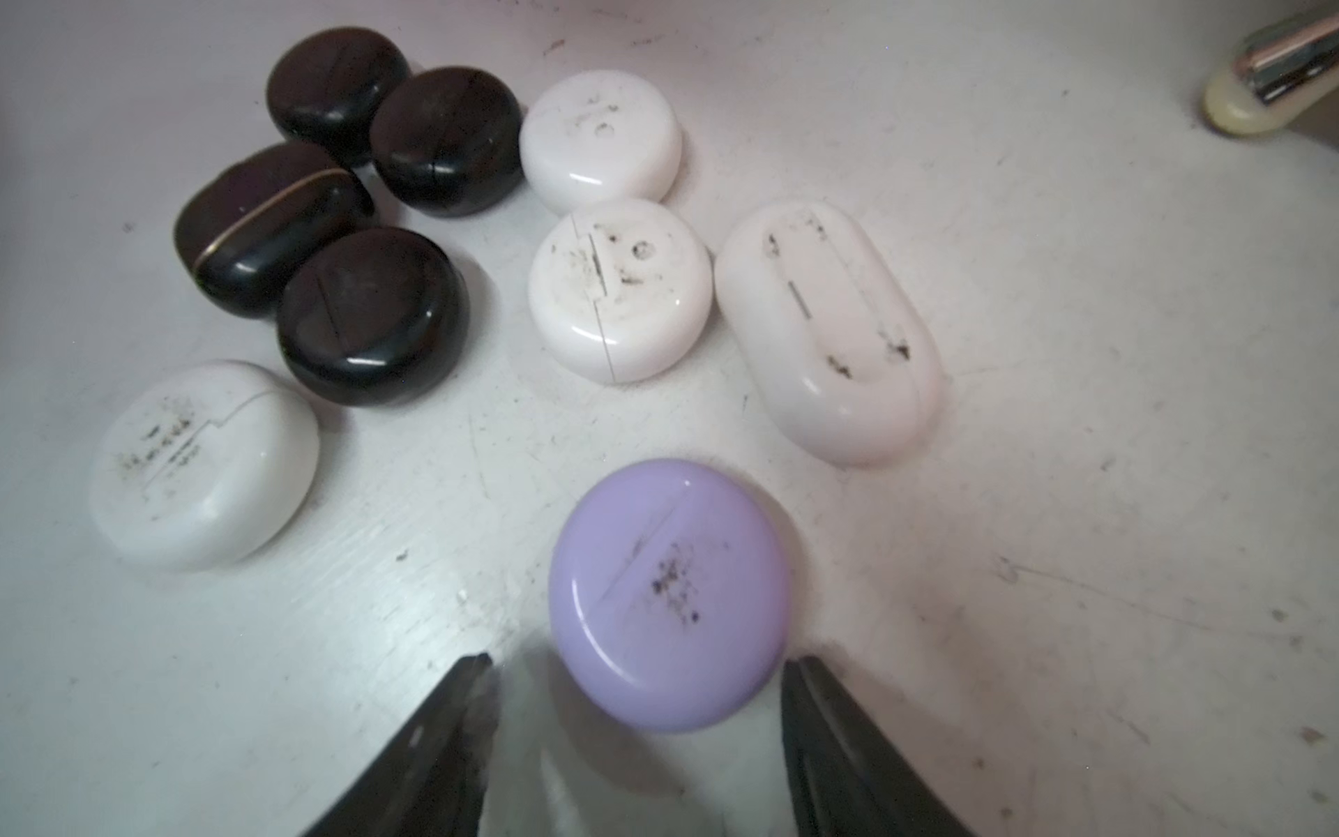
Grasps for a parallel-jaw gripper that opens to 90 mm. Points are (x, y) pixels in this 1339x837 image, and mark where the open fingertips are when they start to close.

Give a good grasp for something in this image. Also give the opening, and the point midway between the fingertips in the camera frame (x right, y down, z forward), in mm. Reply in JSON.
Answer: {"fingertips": [[689, 420], [895, 251]], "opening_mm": 73, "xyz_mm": [39, -21, 122]}

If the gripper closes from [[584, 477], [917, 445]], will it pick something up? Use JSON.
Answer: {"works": false, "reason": "slips"}

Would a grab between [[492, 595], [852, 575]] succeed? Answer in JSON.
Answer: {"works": true}

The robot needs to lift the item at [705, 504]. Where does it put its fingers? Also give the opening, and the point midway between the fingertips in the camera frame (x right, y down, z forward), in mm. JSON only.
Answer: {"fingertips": [[520, 662], [810, 513]], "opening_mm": 70, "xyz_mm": [5, 34, 102]}

